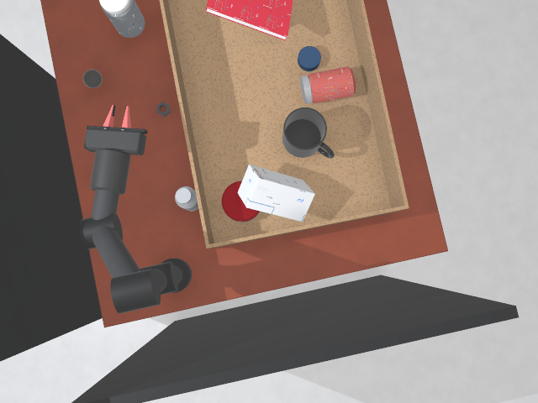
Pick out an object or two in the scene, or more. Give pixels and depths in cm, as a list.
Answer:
- bottle (187, 198): 110.9 cm
- cylinder (308, 58): 122.9 cm

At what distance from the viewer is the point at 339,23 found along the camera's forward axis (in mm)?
1260

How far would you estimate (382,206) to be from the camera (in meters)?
1.227

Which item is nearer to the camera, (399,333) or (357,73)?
(399,333)

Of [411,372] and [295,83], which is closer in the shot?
[295,83]

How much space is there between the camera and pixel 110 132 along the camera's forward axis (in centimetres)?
101.4

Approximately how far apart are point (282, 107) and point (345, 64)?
0.168m

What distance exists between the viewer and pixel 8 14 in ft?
7.113

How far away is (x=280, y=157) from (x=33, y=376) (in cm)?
140.2

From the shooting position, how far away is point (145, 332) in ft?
6.801

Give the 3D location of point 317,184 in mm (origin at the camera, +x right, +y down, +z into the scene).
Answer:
(104, -37, 1230)

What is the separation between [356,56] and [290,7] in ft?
0.599

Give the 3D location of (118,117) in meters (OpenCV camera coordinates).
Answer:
(-0.326, -0.182, 1.243)

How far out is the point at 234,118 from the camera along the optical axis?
124.1 cm

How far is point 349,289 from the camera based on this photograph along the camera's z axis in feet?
6.018

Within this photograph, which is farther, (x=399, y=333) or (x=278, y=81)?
(x=278, y=81)

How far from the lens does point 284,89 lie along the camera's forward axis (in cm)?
124.7

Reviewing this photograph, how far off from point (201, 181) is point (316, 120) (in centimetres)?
27.4
